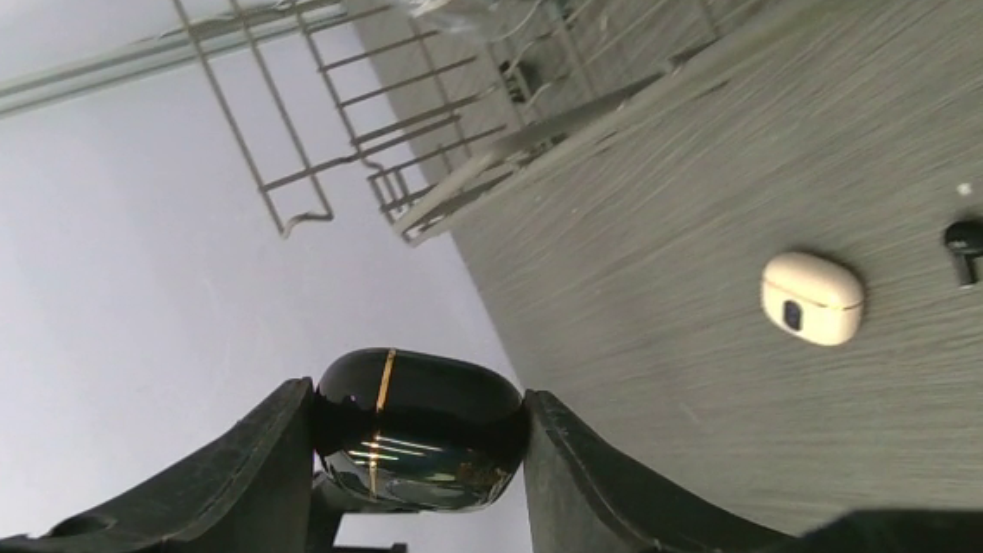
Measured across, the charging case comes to 0.050 metres.
